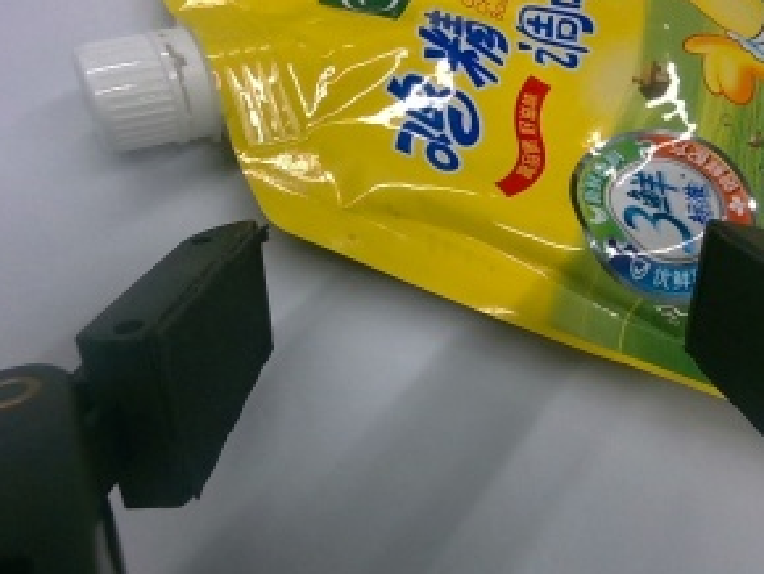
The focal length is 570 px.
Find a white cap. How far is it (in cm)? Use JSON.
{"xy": [140, 90], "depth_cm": 10.1}
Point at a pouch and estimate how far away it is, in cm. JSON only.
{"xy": [544, 127], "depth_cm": 13.2}
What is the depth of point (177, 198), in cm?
11.5
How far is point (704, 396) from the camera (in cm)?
13.4
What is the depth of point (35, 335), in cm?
10.0
